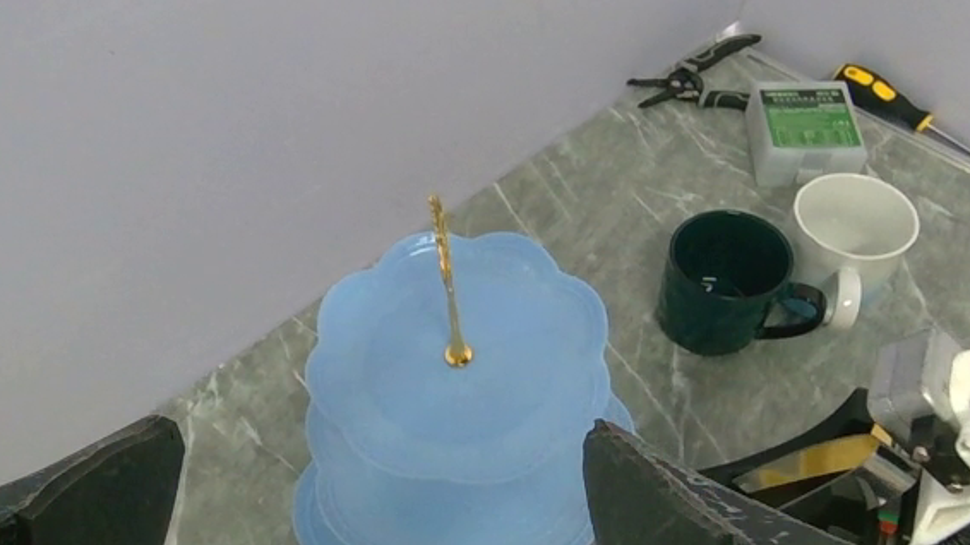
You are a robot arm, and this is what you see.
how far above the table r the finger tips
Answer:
Around 400 millimeters
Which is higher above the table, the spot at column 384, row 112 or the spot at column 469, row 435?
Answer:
The spot at column 469, row 435
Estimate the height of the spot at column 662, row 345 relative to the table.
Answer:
Around 0 millimeters
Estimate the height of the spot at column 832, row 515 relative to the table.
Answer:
Around 209 millimeters
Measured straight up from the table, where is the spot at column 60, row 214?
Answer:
Around 206 millimeters
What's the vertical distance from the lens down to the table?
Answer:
Around 533 millimeters
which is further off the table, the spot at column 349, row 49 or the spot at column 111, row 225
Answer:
The spot at column 349, row 49
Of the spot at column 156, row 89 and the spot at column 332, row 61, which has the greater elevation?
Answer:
The spot at column 156, row 89
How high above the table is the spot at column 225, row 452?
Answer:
Around 0 millimeters
